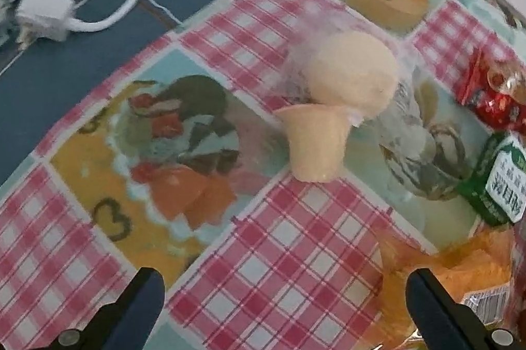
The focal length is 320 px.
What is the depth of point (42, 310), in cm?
13.2
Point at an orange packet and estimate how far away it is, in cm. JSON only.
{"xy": [466, 274], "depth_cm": 13.4}
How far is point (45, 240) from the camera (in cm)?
14.6
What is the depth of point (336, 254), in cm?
17.0
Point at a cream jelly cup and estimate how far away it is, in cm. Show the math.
Position in the image: (318, 142)
Endpoints: (313, 103), (313, 182)
Size in the image = 182 − 103 = 79 px
Actual size ≈ 4.1 cm
Depth = focal length × actual size ÷ size in the image = 320 × 4.1 ÷ 79 = 16.6 cm
